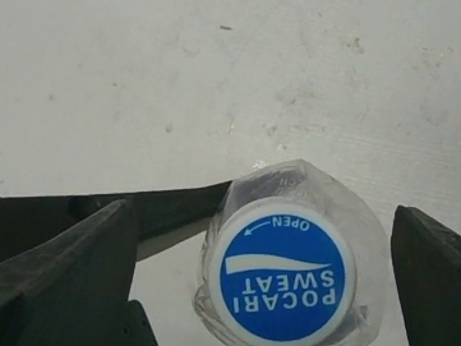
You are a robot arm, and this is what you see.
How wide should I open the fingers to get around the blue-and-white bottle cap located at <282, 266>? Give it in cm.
2.8 cm.
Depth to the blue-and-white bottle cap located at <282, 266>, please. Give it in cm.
10.7 cm.
